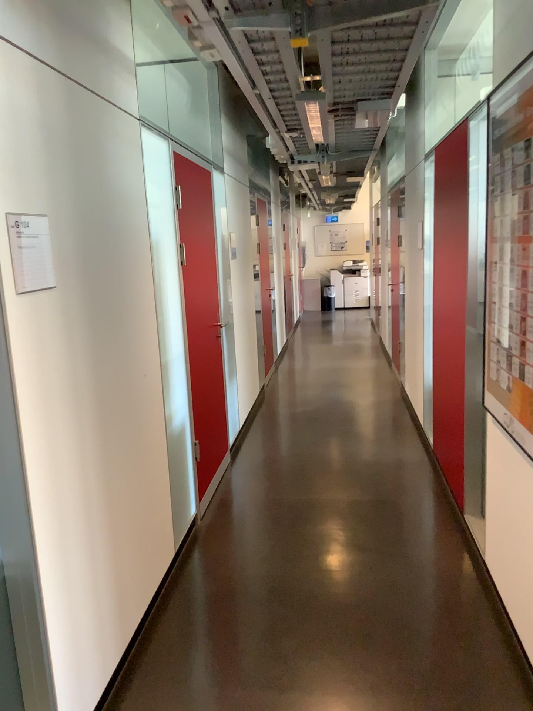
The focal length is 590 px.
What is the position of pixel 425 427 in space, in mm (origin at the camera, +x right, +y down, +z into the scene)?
(1208, 606, 4469)

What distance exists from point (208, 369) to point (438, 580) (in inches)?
72.4

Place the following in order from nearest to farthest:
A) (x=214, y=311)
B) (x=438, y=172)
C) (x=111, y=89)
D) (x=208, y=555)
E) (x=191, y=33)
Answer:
(x=191, y=33) < (x=111, y=89) < (x=208, y=555) < (x=438, y=172) < (x=214, y=311)

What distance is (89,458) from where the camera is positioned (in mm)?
2012

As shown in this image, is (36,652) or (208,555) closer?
(36,652)

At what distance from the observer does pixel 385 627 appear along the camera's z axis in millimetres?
2445

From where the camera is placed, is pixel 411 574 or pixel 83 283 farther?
pixel 411 574

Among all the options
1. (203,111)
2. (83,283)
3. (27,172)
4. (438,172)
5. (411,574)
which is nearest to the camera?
(27,172)

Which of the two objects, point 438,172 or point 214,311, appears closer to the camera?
point 438,172

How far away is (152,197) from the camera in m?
2.78

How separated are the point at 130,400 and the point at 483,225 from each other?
1.58 meters

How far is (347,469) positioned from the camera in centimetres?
416

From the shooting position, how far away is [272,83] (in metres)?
2.74

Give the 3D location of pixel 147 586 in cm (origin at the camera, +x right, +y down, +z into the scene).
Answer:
(-52, 105, 259)

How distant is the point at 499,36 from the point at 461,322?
1.55 meters

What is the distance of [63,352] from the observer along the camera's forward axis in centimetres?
183

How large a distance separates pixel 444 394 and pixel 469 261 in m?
1.36

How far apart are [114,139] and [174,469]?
5.26 feet

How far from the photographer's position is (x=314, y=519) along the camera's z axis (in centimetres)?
342

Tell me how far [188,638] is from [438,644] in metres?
1.00

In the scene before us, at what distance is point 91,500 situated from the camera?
2.03 m

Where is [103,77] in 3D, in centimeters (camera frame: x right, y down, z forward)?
(-61, -101, 222)

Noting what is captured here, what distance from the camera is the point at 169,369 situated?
2951 mm
